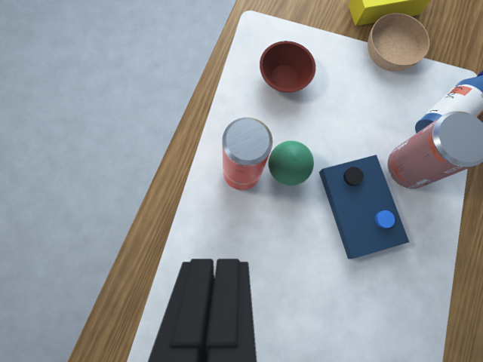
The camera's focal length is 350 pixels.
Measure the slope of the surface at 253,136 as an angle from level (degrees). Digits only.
0

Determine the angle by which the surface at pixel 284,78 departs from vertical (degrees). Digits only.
90

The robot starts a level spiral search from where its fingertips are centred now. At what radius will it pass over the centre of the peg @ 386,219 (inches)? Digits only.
8.8

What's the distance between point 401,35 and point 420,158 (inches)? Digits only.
9.5

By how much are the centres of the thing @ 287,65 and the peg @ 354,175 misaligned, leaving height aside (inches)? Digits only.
7.1

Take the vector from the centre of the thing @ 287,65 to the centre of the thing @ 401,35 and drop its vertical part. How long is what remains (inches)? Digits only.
7.1

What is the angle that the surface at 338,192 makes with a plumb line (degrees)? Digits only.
90

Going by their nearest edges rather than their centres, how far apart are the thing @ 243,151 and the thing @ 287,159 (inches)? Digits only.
0.3

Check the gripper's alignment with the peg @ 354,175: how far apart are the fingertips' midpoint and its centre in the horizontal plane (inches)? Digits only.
8.4

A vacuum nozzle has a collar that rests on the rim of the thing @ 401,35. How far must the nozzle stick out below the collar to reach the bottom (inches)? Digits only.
0.9

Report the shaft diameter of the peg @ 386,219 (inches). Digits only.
0.9

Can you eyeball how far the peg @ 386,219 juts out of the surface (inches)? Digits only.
0.3

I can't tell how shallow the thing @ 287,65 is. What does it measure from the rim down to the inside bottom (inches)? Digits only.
1.2

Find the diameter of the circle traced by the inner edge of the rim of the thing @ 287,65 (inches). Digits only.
2.9

